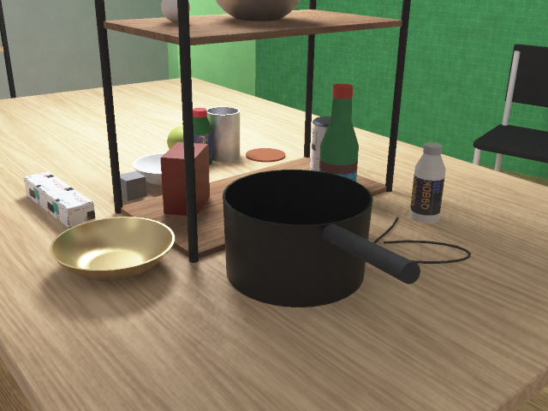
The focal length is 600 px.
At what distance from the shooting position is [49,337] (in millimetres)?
689

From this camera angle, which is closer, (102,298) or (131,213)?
(102,298)

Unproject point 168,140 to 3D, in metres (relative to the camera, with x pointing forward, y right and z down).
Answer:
(1.270, -0.224, -0.137)

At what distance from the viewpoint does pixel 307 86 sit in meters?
1.219

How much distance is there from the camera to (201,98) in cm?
181.7

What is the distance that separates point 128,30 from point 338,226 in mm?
414

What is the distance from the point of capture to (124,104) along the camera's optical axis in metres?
1.729

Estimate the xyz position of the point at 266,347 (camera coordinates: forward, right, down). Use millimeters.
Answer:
(677, -8, 161)

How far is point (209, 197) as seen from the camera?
1059mm

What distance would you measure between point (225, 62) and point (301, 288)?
163.5 centimetres

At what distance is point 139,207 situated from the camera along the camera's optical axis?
1.015 meters

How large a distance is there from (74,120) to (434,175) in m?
0.992

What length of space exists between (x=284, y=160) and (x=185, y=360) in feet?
2.282

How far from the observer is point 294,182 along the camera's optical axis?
89.4cm

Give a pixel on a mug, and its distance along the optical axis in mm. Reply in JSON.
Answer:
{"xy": [224, 133], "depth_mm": 1247}

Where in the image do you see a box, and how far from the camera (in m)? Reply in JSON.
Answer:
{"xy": [59, 199], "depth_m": 0.971}

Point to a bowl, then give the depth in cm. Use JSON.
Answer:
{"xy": [112, 247], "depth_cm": 88.6}

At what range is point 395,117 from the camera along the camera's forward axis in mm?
1069

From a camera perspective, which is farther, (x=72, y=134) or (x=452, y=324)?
(x=72, y=134)

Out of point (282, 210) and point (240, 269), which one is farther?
point (282, 210)
